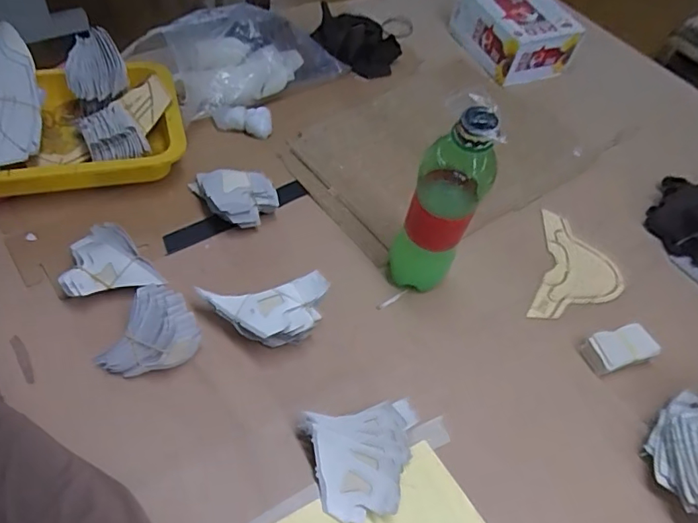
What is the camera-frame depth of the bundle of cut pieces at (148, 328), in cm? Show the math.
Edge pixels: (177, 292), (127, 378)
Real span parallel to the image plane ~ 9.0 cm
Apparent span = sqrt((177 - 127)**2 + (378 - 292)**2) = 99 px
Focal length ~ 530 px
Distance = focal length * real span / apparent span = 530 * 9.0 / 99 = 48.2 cm
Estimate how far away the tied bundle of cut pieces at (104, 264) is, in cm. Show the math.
Edge pixels: (60, 287), (158, 272)
Real span parallel to the image plane ~ 10.0 cm
Apparent span = sqrt((158 - 60)**2 + (287 - 272)**2) = 99 px
Distance = focal length * real span / apparent span = 530 * 10.0 / 99 = 53.5 cm
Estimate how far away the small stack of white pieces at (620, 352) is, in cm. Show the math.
Edge pixels: (584, 359), (652, 336)
Real span parallel to the image plane ~ 6.9 cm
Apparent span = sqrt((652 - 584)**2 + (359 - 336)**2) = 72 px
Distance = focal length * real span / apparent span = 530 * 6.9 / 72 = 50.8 cm
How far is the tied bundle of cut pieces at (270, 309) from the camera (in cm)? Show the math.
Edge pixels: (203, 299), (327, 281)
Real span parallel to the image plane ~ 11.9 cm
Apparent span = sqrt((327 - 203)**2 + (299 - 281)**2) = 125 px
Distance = focal length * real span / apparent span = 530 * 11.9 / 125 = 50.5 cm
